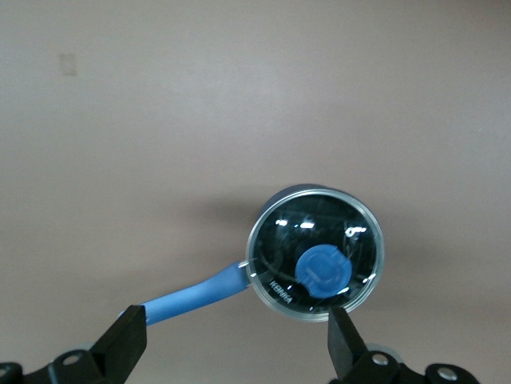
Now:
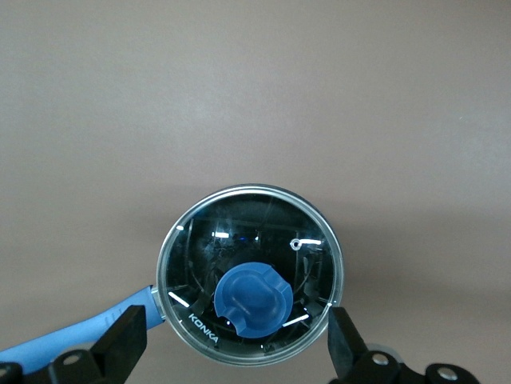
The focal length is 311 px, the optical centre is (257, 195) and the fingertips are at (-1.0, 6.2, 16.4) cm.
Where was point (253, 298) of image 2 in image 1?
[322, 269]
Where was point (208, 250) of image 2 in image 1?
[287, 235]
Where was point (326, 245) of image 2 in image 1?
[371, 233]
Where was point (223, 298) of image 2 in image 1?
[301, 270]
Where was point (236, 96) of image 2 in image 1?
[297, 114]
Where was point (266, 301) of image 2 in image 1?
[332, 272]
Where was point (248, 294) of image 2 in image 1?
[319, 267]
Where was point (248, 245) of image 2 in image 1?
[316, 232]
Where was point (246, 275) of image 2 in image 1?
[318, 254]
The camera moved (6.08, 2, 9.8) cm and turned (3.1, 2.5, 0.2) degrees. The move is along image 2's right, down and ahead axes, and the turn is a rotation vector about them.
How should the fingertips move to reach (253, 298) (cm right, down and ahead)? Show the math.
In image 1: (322, 269)
Lens distortion: small
Without the rotation = (322, 269) rotated by (-3.1, -2.5, -0.2) degrees = (309, 286)
Parallax in x = 309 - 253 = 56 px
Pixels from centre = 309 - 257 = 52 px
Depth = (focal length * move right - pixels from centre * move ahead) / parallax = (311 * 6.08 - 52 * 9.8) / 56 = (1890.88 - 509.6) / 56 = 1381.28 / 56 = 24.7 cm
Right of the camera = (x - centre x) * depth / focal length = (253 - 257) * 24.7 / 311 = -0.3 cm
Down from the camera = (y - centre y) * depth / focal length = (298 - 195) * 24.7 / 311 = 8.2 cm
Offset = (right, down, depth) - fingertips = (-0.3, 8.2, 24.7) - (-1.0, 6.2, 16.4) = (0.7, 2.0, 8.3) cm
Between the fingers? no
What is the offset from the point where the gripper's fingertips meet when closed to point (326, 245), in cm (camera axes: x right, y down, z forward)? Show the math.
In image 1: (371, 233)
Lens distortion: small
Without the rotation = (371, 233) rotated by (-3.1, -2.5, -0.2) degrees = (357, 249)
Parallax in x = 357 - 326 = 31 px
Pixels from centre = 357 - 257 = 100 px
Depth = (focal length * move right - pixels from centre * move ahead) / parallax = (311 * 6.08 - 100 * 9.8) / 31 = (1890.88 - 980) / 31 = 910.88 / 31 = 29.4 cm
Right of the camera = (x - centre x) * depth / focal length = (326 - 257) * 29.4 / 311 = 6.5 cm
Down from the camera = (y - centre y) * depth / focal length = (245 - 195) * 29.4 / 311 = 4.7 cm
Offset = (right, down, depth) - fingertips = (6.5, 4.7, 29.4) - (-1.0, 6.2, 16.4) = (7.5, -1.5, 13.0) cm
Between the fingers? no
